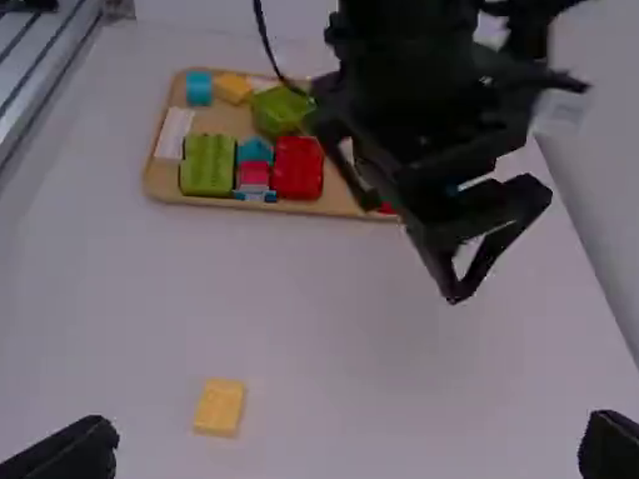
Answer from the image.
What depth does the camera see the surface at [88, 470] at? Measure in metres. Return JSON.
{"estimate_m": 0.086}
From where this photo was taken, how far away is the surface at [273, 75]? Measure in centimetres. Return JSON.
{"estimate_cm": 74.7}
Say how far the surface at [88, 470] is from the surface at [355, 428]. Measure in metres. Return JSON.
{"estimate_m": 0.348}
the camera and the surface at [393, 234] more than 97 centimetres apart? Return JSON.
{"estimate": false}
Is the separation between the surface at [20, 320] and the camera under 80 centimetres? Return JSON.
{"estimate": true}
